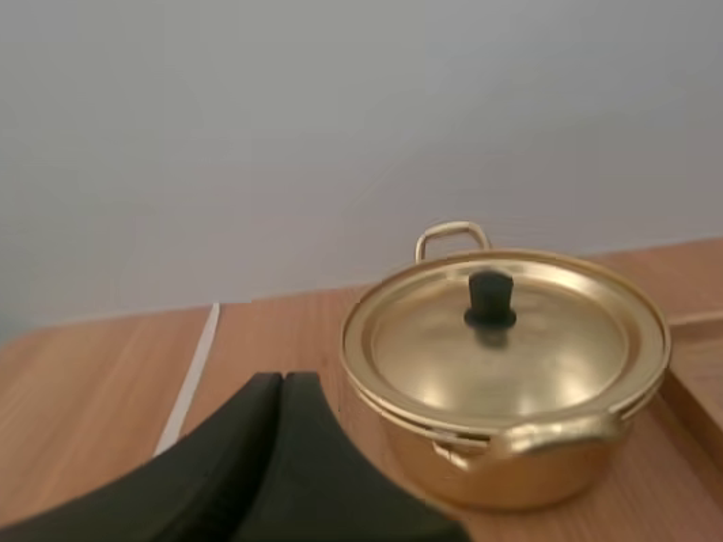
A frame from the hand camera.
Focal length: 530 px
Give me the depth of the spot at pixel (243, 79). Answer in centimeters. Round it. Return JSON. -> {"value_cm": 44}
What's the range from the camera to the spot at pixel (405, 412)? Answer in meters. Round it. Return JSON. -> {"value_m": 0.25}
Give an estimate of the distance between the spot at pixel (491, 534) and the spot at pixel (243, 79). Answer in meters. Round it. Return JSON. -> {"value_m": 0.37}
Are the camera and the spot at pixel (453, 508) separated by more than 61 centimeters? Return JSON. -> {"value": false}
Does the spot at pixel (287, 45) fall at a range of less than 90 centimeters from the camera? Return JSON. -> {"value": true}
